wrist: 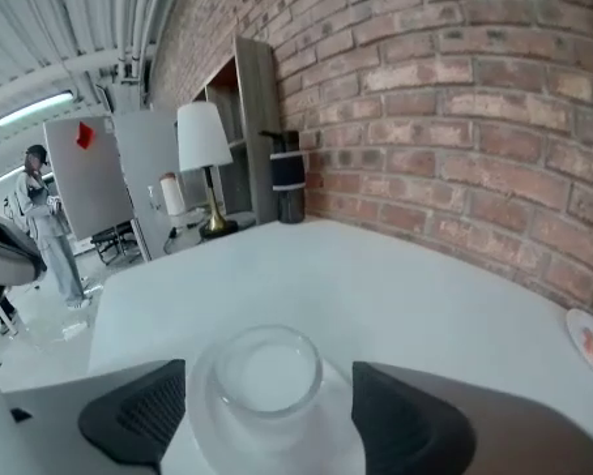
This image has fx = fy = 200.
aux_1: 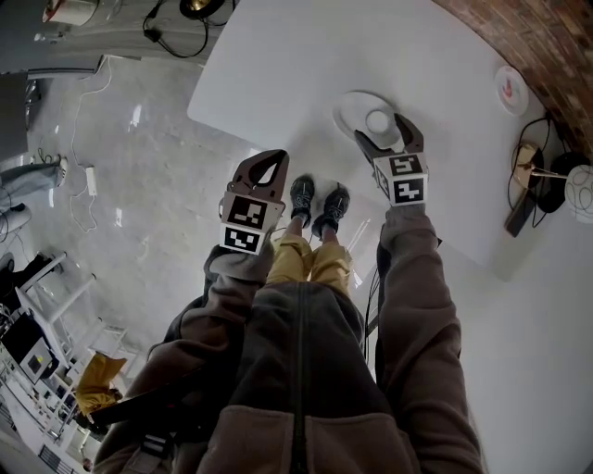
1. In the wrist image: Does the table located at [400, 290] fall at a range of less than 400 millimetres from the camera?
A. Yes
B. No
A
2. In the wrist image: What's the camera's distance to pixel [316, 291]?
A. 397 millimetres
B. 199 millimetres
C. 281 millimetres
C
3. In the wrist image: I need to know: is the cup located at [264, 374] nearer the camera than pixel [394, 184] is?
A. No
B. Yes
B
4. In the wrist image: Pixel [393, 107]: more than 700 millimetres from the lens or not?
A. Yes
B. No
B
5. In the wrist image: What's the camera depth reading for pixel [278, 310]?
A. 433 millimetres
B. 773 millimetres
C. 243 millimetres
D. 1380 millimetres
C
